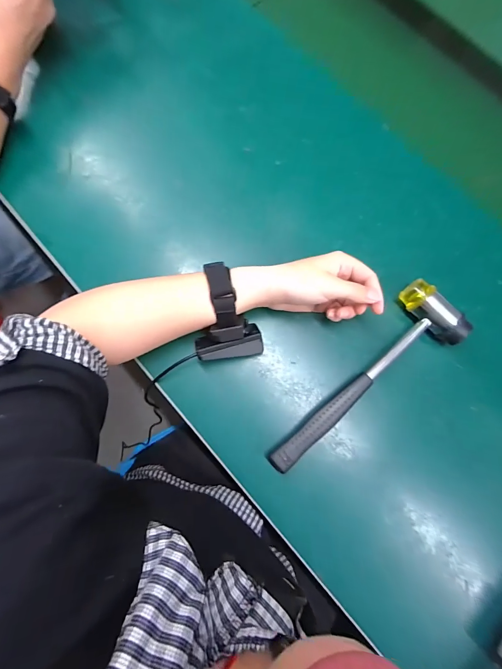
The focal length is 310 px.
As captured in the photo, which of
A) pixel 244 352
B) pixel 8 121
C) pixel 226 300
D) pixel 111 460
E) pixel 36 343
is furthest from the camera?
pixel 111 460

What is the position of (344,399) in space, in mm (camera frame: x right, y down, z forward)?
(98, 68, 327)

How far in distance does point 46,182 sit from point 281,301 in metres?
0.37

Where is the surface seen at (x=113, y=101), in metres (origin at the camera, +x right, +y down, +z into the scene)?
(-0.191, -0.326, 0.437)

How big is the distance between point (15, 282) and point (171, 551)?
2.192 ft

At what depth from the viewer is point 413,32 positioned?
516mm

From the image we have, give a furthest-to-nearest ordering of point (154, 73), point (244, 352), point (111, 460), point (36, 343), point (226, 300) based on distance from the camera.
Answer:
point (111, 460) > point (154, 73) > point (244, 352) > point (226, 300) > point (36, 343)

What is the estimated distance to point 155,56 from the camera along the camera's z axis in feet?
1.43

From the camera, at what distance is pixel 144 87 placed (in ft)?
1.44

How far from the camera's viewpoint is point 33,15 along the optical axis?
36.5 centimetres

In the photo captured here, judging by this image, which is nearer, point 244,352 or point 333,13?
point 244,352

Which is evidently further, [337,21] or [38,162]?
[337,21]

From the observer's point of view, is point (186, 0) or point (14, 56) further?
point (186, 0)

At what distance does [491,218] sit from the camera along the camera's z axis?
40.9 centimetres

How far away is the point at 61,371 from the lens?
0.783 feet

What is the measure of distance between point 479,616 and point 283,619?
287 millimetres

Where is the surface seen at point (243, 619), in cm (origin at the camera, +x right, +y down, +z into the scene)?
(-0.4, 14.4, 15.8)

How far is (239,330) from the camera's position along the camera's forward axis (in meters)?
0.32

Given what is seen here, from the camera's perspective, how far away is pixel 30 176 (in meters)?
0.41

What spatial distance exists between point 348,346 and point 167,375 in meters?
0.21

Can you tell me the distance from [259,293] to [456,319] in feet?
0.69

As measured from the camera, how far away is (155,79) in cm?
43.8

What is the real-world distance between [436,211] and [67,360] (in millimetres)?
450
